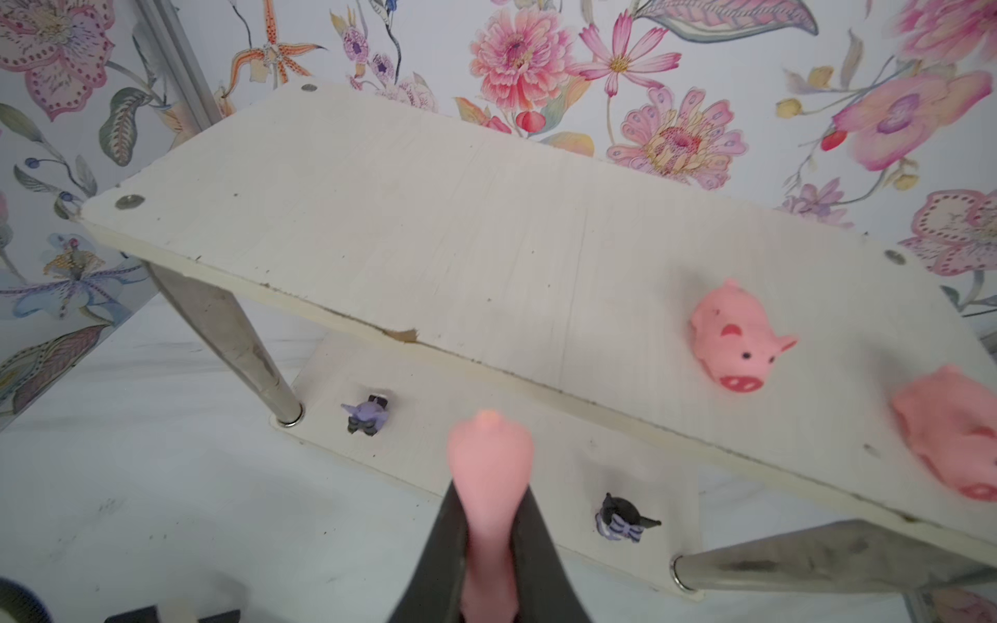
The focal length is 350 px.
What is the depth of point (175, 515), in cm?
39.1
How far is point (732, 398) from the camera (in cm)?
16.1
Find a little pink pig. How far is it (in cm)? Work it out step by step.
Position in the image: (739, 347)
Endpoints: (707, 369), (763, 309)
Span in pixels = √((763 − 707)² + (369 − 309)²) = 82 px
Real span ≈ 3.7 cm
Distance from the camera = focal length × real span / span in pixels = 350 × 3.7 / 82 = 15.8 cm
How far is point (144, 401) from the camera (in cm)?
45.7
